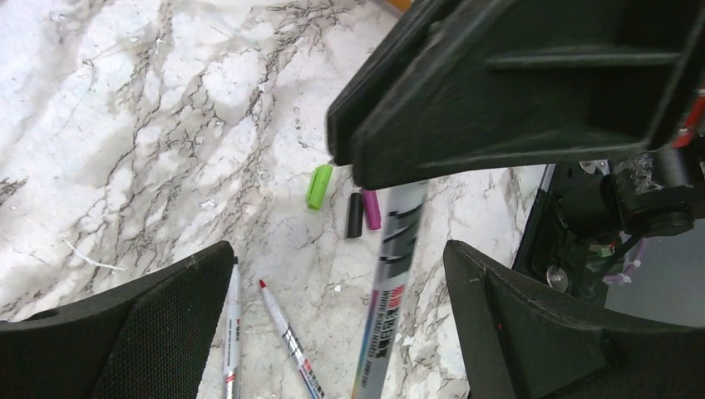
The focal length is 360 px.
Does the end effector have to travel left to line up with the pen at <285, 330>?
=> yes
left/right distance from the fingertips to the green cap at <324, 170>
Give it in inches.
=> It's 0.7 inches to the left.
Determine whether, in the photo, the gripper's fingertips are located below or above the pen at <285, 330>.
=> The gripper's fingertips appear above the pen at <285, 330> in the photo.
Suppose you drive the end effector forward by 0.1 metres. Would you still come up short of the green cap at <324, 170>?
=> yes
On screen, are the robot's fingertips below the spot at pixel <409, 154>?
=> Yes.
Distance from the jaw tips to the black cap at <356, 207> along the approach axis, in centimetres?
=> Roughly 12.2 centimetres ahead of the tips.
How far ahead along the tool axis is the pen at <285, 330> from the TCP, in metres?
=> 0.017 metres or so.
